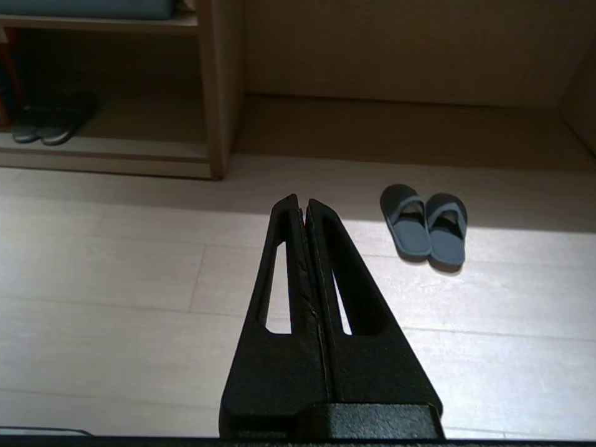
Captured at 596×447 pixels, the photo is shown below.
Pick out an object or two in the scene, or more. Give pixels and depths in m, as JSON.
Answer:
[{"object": "slippers", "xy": [420, 226], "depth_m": 1.044}]

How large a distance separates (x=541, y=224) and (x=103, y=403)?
1.12 metres

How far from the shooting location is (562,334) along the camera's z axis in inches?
34.27

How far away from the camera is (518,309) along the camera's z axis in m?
0.91

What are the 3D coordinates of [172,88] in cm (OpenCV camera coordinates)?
(-43.9, -47.1, 137.2)

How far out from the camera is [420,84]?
1486mm

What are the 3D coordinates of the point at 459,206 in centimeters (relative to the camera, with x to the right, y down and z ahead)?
(41.8, -4.5, 106.9)

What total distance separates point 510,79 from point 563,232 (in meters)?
0.65

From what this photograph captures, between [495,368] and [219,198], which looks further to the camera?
[219,198]

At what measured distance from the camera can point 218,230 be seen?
1021mm

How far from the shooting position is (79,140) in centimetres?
114.2

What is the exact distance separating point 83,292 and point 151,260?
0.16 metres

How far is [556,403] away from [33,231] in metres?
1.21

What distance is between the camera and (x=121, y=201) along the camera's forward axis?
1.07 metres

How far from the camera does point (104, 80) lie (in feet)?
4.57

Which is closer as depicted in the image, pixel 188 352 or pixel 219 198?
pixel 188 352

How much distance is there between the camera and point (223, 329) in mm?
824
